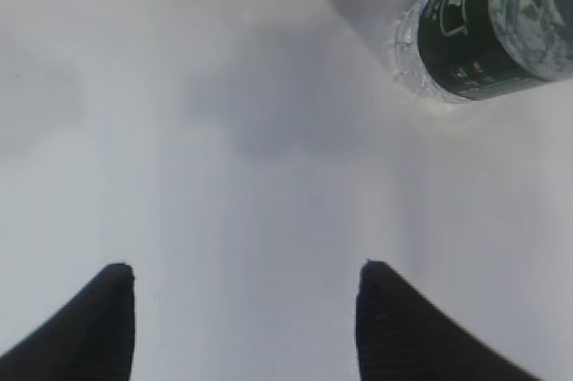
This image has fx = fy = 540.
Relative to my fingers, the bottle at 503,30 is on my right.
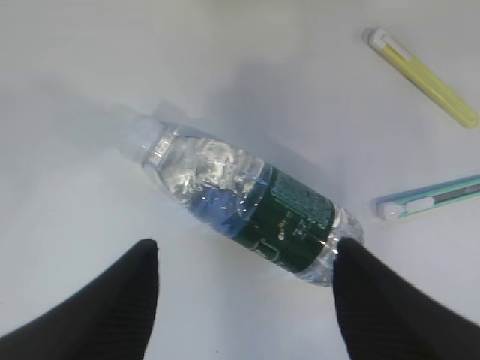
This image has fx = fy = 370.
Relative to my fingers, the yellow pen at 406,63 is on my right.
